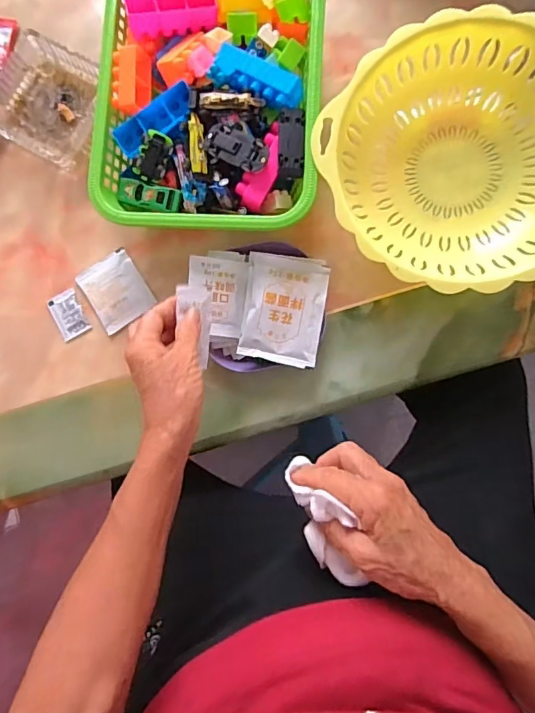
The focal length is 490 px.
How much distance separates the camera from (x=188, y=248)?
1.753ft

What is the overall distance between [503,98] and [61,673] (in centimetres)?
59.2

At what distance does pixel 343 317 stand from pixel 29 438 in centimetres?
36.9

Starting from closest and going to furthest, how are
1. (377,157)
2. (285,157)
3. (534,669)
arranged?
(534,669) → (285,157) → (377,157)

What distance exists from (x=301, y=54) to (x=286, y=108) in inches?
2.76

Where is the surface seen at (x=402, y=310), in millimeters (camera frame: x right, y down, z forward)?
(142, -52, 516)

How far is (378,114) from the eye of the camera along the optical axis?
1.565 feet

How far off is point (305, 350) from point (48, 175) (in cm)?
35.9

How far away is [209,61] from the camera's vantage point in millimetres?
457

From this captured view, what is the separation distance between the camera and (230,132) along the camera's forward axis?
1.489 ft

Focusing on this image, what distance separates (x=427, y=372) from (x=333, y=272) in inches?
5.72

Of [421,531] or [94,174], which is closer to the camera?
[421,531]

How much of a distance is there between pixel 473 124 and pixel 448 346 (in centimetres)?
22.7

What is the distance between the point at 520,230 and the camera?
0.466 m

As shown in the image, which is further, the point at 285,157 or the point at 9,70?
the point at 9,70

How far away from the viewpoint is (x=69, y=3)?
0.548m

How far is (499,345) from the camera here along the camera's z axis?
0.511 metres

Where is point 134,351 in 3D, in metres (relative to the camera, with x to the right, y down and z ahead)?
(-0.106, -0.006, 0.387)

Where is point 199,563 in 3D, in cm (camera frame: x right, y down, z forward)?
(-6.7, 19.8, 49.1)

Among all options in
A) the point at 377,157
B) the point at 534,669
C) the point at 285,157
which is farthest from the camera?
the point at 377,157

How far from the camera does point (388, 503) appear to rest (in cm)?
34.1

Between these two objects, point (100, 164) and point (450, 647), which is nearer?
point (450, 647)

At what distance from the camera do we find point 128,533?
1.127 feet
